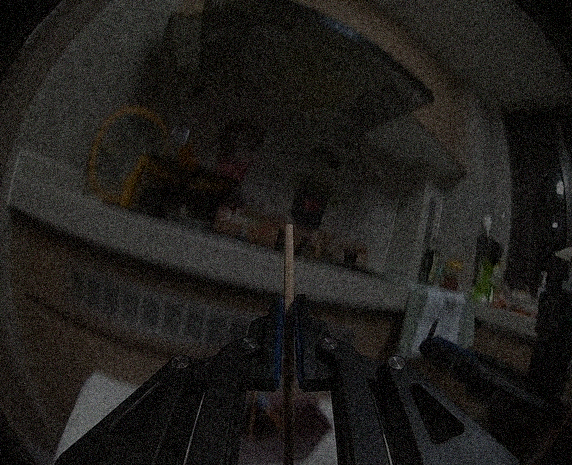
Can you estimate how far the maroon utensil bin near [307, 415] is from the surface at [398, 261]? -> ~38.1 inches
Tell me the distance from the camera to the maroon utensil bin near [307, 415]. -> ~10.8 inches
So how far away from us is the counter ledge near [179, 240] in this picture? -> ~10.7 inches
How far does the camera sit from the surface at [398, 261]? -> ~41.4 inches
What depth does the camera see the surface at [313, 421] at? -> ~10.1 inches
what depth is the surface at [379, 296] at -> ~15.7 inches
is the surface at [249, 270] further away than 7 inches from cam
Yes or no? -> yes
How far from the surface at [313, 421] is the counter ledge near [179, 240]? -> ~13.3 inches
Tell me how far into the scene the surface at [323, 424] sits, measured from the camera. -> ~9.8 inches
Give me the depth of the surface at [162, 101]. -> ~27.2 inches
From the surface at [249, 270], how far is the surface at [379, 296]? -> ~10.3 inches
